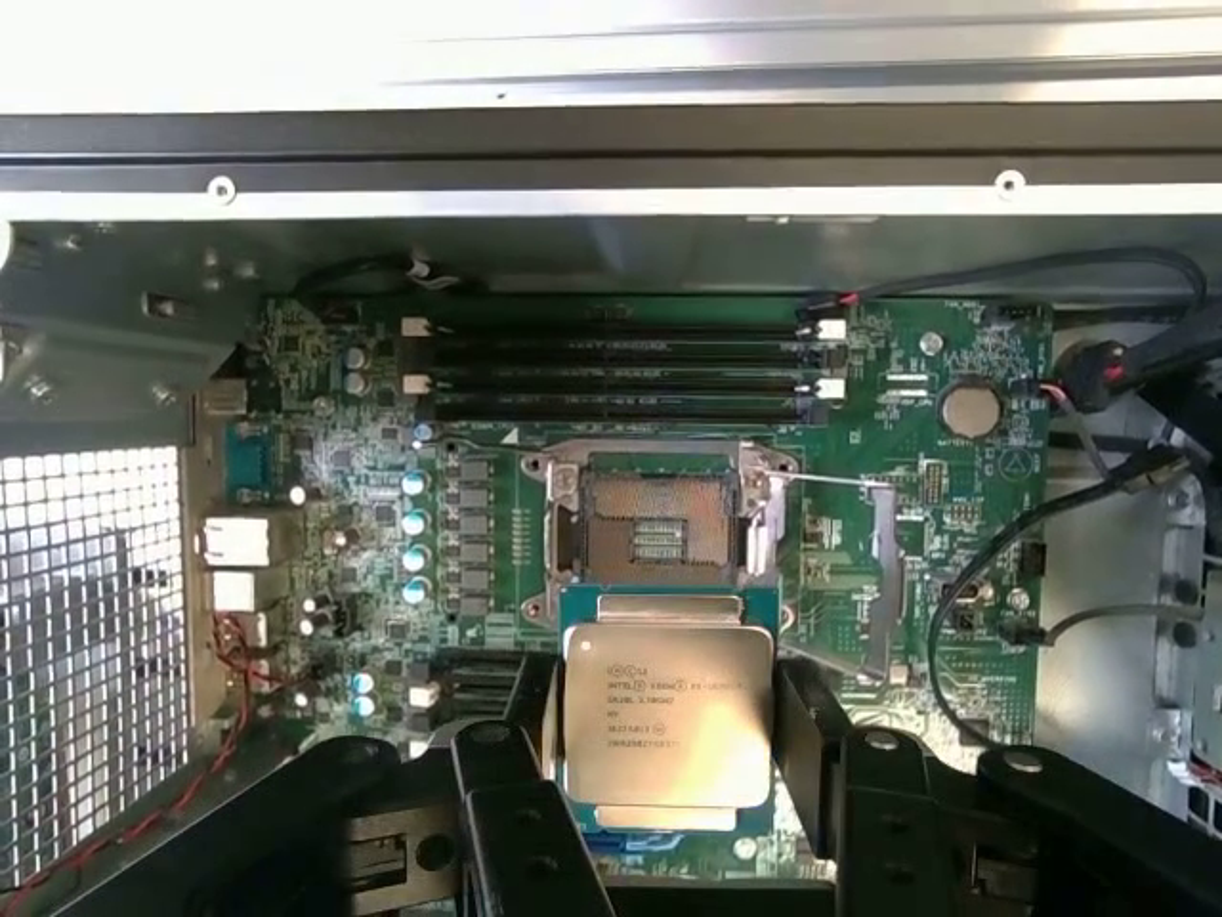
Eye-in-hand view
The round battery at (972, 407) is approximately 2.3 cm in width.
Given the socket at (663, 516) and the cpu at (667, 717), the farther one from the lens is the socket.
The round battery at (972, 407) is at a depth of 27.5 cm.
